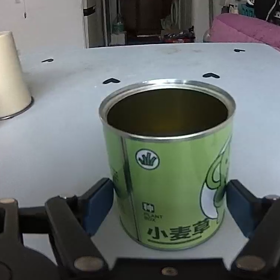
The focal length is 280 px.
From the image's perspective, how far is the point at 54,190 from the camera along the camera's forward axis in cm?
21.5

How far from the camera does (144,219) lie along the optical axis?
0.446 feet

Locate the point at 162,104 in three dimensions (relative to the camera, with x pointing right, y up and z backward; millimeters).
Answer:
(13, 20, -157)

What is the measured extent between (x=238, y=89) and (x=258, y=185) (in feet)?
0.665

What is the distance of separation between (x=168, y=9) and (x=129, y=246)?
4454 mm

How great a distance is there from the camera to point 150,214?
5.22 inches

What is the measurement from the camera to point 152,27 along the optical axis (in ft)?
13.753

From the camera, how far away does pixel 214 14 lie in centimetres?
214.8

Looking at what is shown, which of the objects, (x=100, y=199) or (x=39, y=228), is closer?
(x=39, y=228)

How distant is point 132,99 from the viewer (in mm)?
154

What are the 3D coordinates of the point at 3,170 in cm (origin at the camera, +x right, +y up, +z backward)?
(-12.9, -3.0, -23.8)

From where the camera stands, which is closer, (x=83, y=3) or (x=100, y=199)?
(x=100, y=199)

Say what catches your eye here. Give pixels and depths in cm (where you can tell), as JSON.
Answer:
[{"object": "pink chair", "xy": [277, 45]}, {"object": "pale blue table", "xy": [277, 126], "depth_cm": 27.5}, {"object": "green tin cup", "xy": [170, 170], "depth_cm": 11.7}]

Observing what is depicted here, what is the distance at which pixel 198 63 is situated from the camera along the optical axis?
18.73 inches

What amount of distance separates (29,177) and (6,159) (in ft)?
0.148

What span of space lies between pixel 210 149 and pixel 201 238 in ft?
0.178

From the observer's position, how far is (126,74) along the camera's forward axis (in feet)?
1.455

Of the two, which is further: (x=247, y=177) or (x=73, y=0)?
(x=73, y=0)
